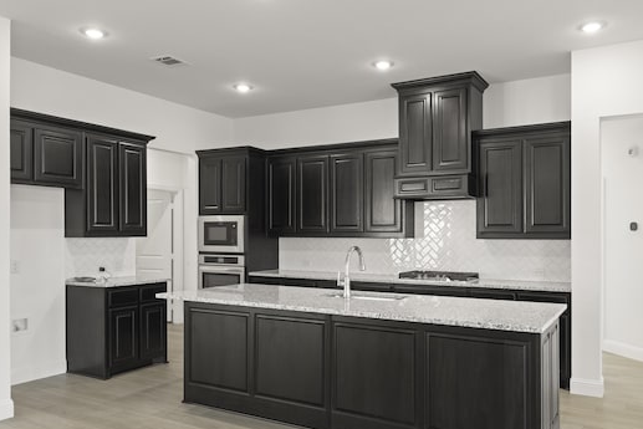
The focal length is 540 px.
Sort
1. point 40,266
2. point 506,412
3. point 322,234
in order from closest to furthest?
1. point 506,412
2. point 40,266
3. point 322,234

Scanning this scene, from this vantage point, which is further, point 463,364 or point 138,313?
point 138,313

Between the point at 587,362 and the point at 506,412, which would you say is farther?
the point at 587,362

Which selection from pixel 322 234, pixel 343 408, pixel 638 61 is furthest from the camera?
pixel 322 234

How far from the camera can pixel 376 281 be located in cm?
578

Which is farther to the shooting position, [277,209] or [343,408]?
[277,209]

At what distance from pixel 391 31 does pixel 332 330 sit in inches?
95.2

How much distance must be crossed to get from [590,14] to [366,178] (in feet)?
9.74

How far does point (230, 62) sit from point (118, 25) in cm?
114

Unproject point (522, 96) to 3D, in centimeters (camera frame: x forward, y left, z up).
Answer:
(572, -214, 125)

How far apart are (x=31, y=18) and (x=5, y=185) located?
1279mm

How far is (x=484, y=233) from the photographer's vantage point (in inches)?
216

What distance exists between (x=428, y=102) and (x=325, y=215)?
73.8 inches

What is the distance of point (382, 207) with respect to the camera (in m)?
6.19

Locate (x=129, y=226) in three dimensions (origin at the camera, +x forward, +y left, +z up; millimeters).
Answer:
(5856, 2022, -134)

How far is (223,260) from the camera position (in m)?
6.86

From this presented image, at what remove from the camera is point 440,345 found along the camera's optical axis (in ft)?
10.6

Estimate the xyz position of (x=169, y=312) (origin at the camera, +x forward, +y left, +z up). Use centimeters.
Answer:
(833, 229, -149)

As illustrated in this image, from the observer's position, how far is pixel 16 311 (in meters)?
5.22

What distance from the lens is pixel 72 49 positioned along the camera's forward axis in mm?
4918

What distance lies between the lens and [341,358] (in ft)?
11.8

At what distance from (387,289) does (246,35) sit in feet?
9.35

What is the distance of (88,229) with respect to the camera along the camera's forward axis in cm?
547
